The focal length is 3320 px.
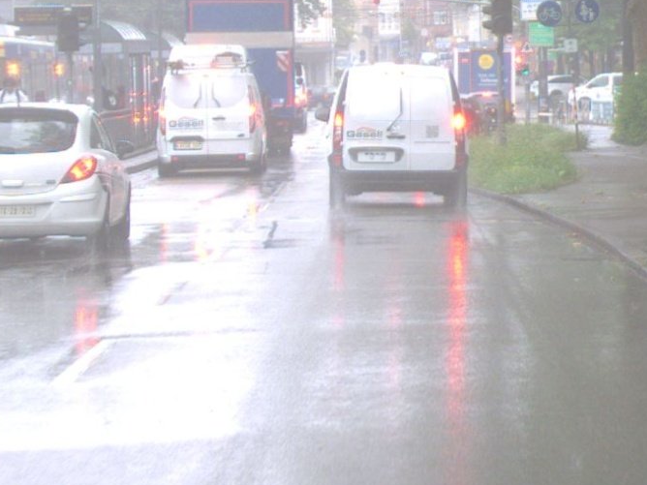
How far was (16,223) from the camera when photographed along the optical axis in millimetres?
30818

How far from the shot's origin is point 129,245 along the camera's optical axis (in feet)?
101

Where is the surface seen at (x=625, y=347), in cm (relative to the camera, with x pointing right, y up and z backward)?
(515, -178, -5666)

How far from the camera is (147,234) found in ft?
110

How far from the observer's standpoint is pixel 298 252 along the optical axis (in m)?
78.5

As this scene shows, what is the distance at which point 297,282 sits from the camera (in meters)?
78.3

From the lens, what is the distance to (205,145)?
61.9 meters

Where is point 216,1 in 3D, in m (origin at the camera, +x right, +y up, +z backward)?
(-2.51, 5.61, -77.88)

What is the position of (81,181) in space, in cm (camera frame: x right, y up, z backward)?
(-223, 56, -3081)

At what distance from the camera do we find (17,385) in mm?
30805

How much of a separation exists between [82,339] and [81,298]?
378mm

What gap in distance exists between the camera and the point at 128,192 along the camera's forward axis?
30.9 m

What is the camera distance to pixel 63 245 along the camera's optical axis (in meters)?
30.7
